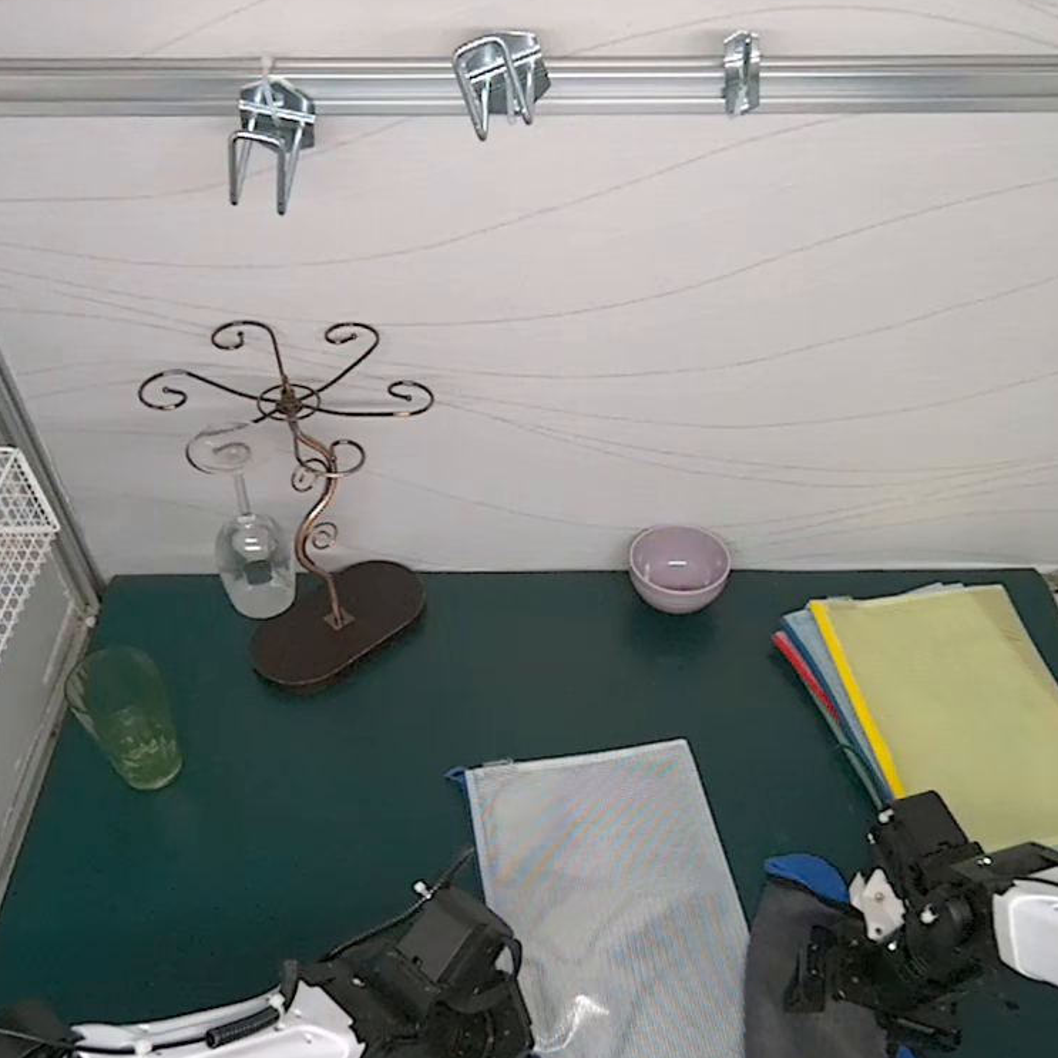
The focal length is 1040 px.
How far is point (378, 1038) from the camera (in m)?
0.629
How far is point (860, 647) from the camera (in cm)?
116.9
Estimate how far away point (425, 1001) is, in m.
0.690
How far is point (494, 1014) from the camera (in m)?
0.792
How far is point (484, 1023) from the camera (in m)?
0.778
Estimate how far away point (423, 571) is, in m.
1.260
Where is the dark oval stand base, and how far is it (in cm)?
(342, 624), 118.5 cm
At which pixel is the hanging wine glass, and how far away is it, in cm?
(251, 573), 98.1 cm
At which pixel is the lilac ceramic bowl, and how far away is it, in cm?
(674, 571), 121.4 cm
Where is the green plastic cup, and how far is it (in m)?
(134, 731), 1.013 m
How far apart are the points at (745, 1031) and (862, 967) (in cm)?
13.3
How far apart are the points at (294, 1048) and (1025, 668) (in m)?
0.922
